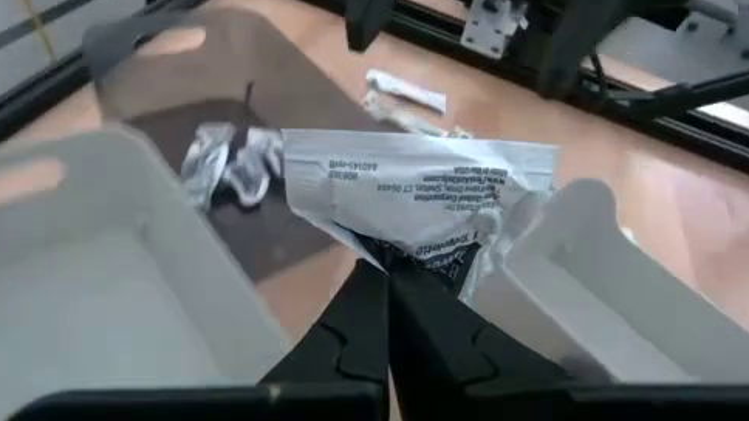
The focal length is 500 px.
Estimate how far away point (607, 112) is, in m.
0.571
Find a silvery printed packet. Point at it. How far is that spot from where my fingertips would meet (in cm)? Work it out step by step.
Where the fingertips would meet: pixel (380, 276), depth: about 11.0 cm
Silvery printed packet: pixel (407, 194), depth: about 10.0 cm
Forward = object depth - fingertip depth = 10.0 - 11.0 = -1.0 cm
Right of the fingertips: about 0.5 cm
Down from the fingertips: about -1.8 cm
Total distance = sqrt(forward^2 + right^2 + down^2) = sqrt((-1.0)^2 + 0.5^2 + (-1.8)^2) = 2.1 cm
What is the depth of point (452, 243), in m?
0.103
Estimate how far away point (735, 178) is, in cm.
54.9
